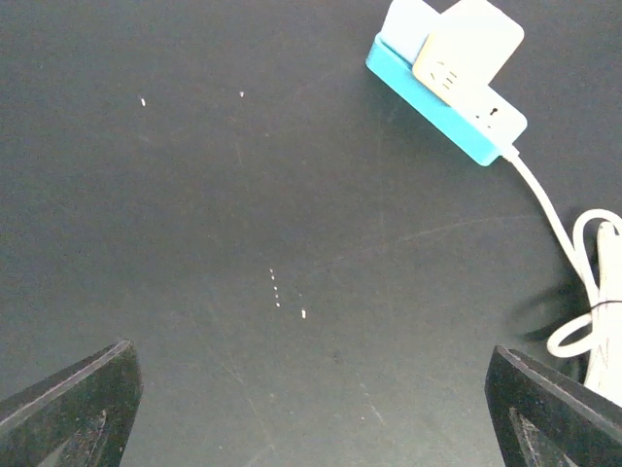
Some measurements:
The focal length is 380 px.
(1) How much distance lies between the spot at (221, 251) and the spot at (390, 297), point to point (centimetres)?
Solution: ~14 centimetres
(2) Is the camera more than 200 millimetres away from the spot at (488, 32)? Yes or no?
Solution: yes
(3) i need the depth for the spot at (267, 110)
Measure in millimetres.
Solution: Roughly 344 millimetres from the viewpoint.
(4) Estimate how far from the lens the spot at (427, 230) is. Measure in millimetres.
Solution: Its depth is about 327 millimetres.
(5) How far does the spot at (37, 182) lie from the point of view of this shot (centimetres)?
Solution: Around 29 centimetres.
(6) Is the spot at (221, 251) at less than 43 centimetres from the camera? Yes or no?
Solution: yes
